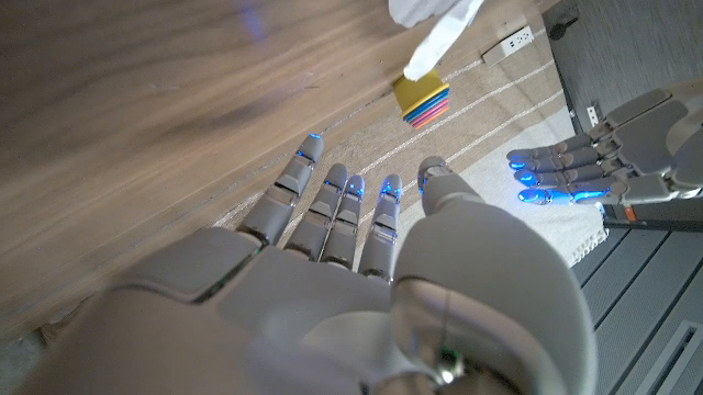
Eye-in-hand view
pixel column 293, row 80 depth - 17.1 centimetres
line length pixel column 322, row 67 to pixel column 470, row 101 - 77.8 centimetres
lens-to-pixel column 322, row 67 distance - 18.1 centimetres
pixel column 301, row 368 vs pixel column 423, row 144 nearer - pixel column 301, row 368
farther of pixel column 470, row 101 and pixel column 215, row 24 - pixel column 470, row 101
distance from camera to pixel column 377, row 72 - 27.4 centimetres
